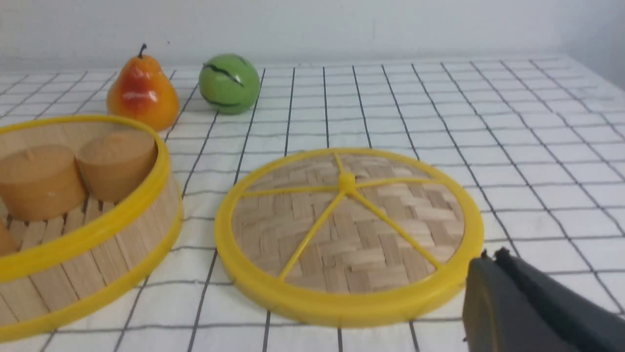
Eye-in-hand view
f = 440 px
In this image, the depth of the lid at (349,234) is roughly 33.2 centimetres.
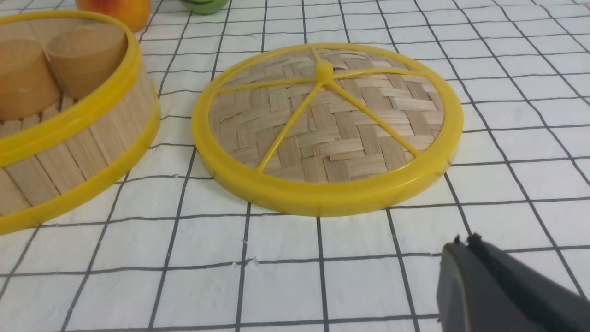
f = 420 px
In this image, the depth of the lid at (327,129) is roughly 30.7 centimetres.
